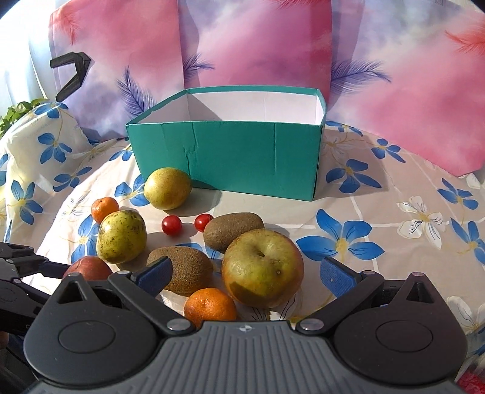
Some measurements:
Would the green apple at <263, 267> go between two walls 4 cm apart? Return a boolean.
False
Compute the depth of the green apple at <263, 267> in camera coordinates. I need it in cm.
16.4
